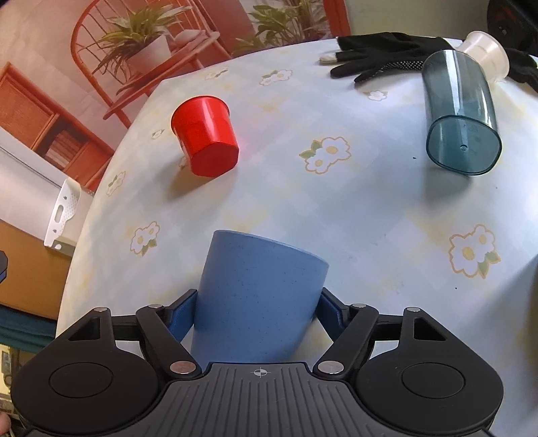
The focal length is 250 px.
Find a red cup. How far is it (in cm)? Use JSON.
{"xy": [200, 123], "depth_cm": 21.3}
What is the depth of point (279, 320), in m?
0.105
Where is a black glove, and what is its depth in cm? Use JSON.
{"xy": [370, 55], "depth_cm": 23.1}
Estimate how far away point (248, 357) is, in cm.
10.3
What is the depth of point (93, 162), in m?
0.756
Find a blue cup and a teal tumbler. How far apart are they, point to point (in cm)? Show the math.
Blue cup: pixel (260, 287), depth ≈ 10.3 cm
Teal tumbler: pixel (464, 140), depth ≈ 12.1 cm
Difference in the image plane ≈ 16.8 cm
Depth difference = 12.1 − 10.3 = 1.8 cm
Total distance = √(difference in the image plane² + depth difference²) = √(16.8² + 1.8²) = 16.9 cm
